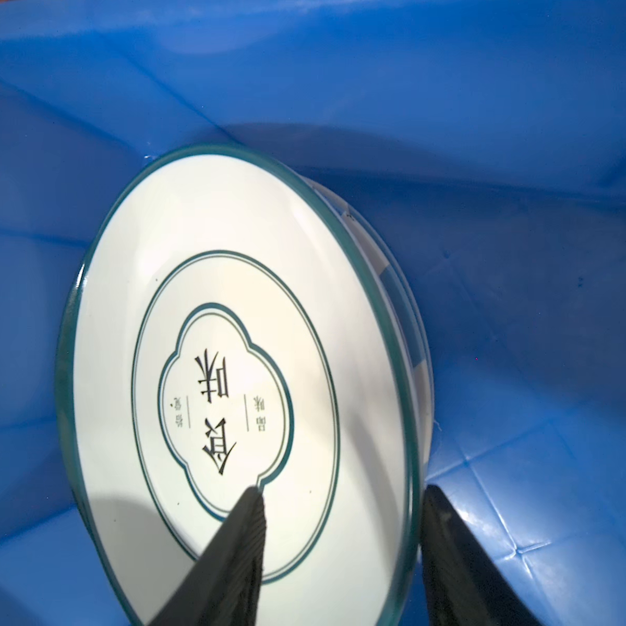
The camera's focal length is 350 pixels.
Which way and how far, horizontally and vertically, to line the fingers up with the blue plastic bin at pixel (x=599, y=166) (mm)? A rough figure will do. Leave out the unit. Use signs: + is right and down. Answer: [86, -74]
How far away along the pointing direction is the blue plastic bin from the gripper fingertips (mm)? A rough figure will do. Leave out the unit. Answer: 59
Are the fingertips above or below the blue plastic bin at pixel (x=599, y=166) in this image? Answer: below
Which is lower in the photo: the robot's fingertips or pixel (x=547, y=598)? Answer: pixel (x=547, y=598)
